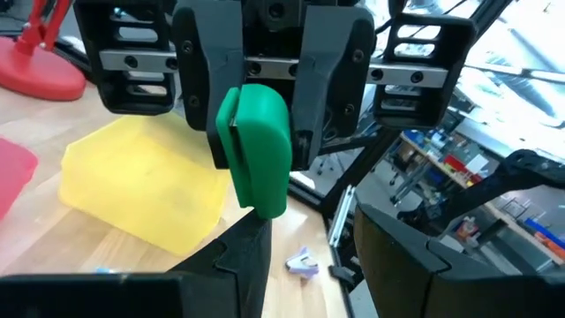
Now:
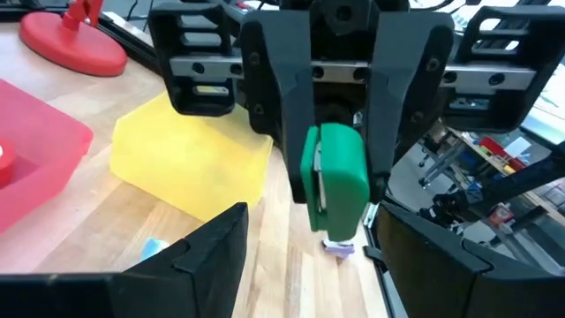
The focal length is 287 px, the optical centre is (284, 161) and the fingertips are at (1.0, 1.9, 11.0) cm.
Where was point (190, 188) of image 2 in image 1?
[145, 213]
